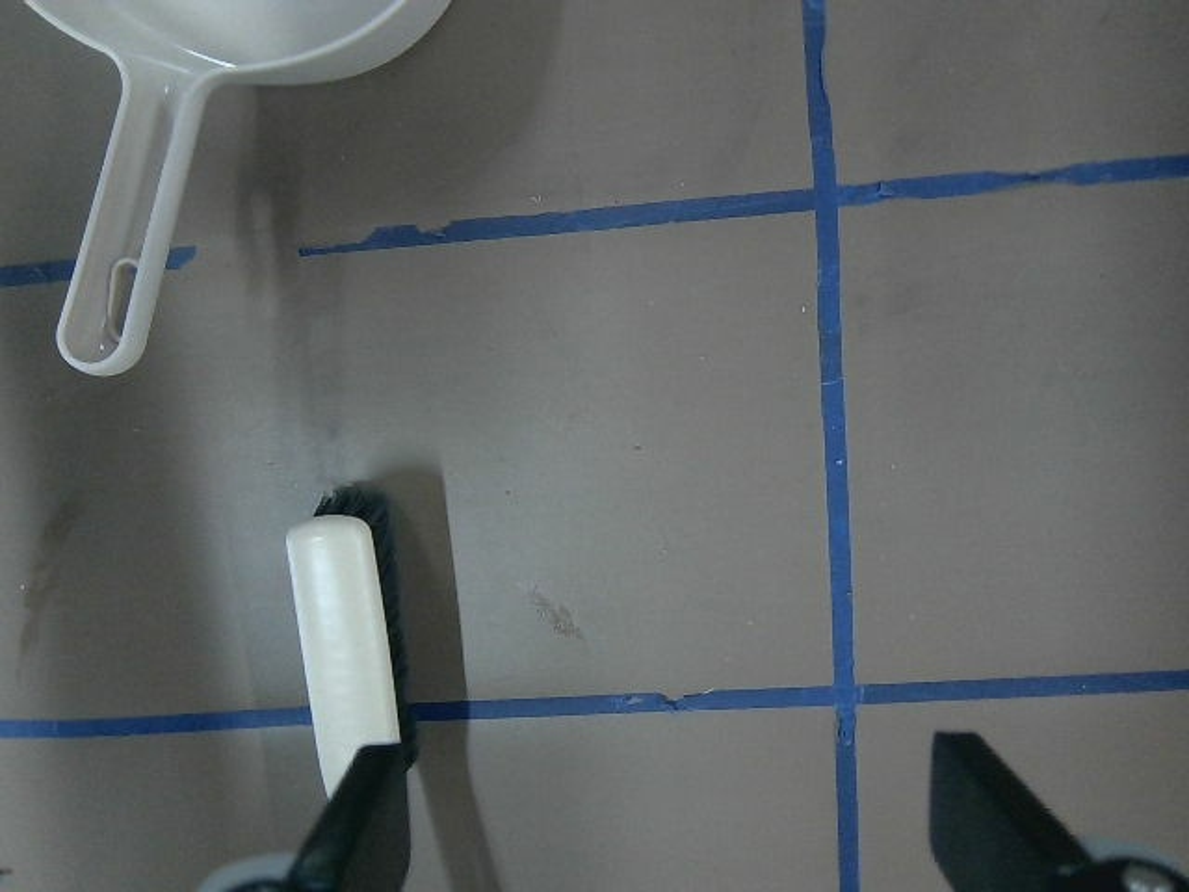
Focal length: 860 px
Would you say the dustpan handle @ (108, 307) is wider than 2.4 inches? (yes/no) Answer: No.
What's the distance to the dustpan handle @ (108, 307) from the camera position? Tell me briefly. Answer: 13.7 inches or so.
How long is the dustpan handle @ (108, 307), as best you can tell? Answer in a sentence. Answer: It measures roughly 5.2 inches.
